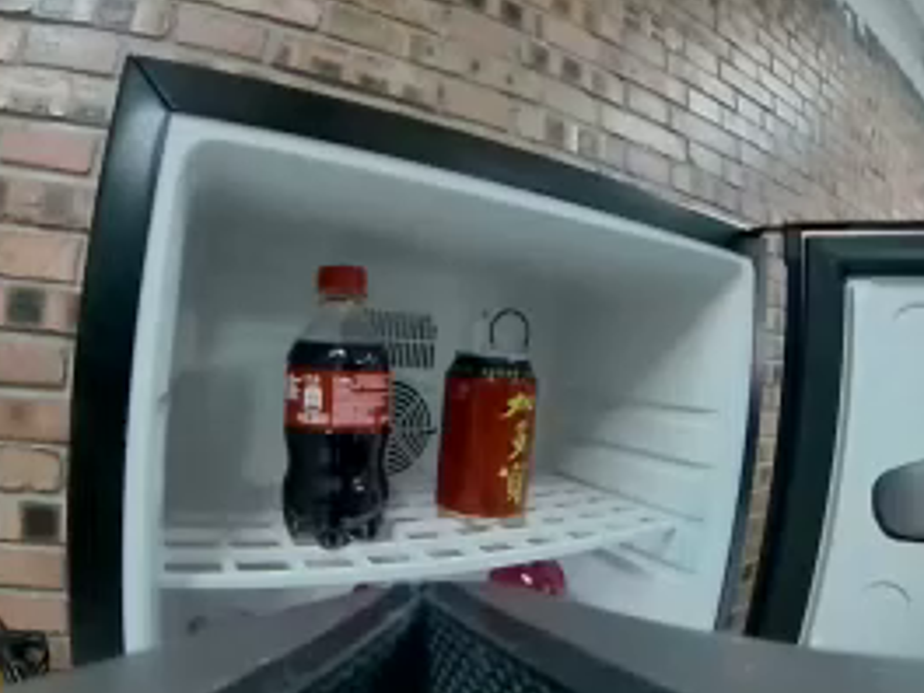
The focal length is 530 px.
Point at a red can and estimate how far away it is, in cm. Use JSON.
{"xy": [488, 435], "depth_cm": 33.6}
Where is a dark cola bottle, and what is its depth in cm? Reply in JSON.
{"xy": [337, 407], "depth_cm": 28.0}
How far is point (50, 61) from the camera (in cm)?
50.6
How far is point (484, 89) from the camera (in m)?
0.728
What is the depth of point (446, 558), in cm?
28.2
